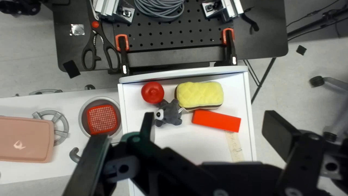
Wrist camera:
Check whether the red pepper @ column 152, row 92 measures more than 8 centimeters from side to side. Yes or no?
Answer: no
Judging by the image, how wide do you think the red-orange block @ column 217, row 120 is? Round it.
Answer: 3 centimeters
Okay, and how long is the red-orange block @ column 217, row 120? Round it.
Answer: 9 centimeters
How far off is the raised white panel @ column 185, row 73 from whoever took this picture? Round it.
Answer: 34 centimeters
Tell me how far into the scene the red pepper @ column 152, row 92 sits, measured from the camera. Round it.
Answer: 33 centimeters
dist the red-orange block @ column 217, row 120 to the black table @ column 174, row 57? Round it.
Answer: 22 centimeters
